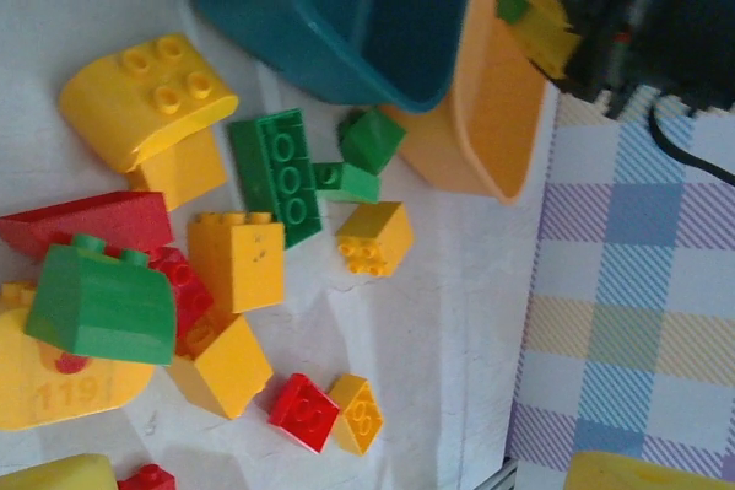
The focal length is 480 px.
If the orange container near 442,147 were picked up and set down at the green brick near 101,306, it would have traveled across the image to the left.
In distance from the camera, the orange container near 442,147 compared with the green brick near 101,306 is farther.
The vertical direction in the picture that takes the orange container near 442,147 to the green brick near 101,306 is down.
